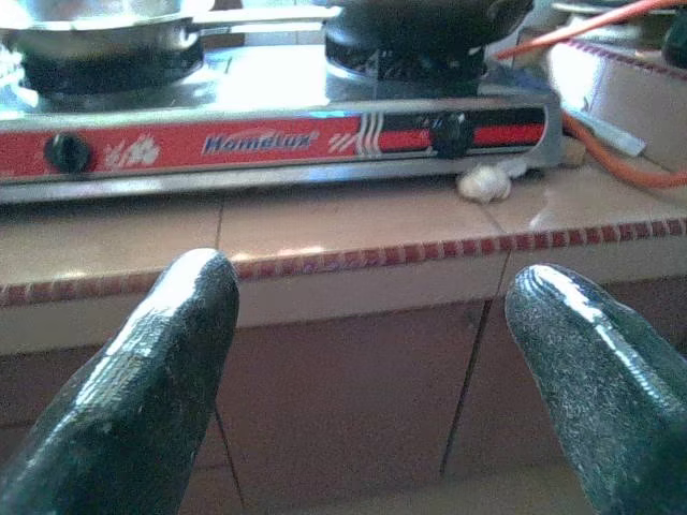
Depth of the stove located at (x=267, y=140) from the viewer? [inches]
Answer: 17.0 inches.
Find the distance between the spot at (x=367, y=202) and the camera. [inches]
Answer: 18.2 inches.
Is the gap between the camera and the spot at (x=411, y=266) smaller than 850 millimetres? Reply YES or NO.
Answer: YES.
